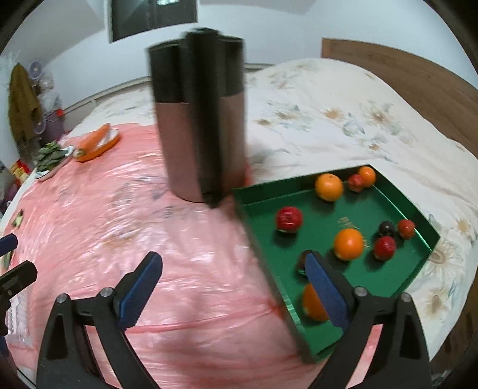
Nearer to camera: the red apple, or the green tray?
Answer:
the red apple
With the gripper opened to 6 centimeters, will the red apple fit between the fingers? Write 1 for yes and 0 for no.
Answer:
1
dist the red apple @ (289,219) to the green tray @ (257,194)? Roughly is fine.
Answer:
7 centimeters
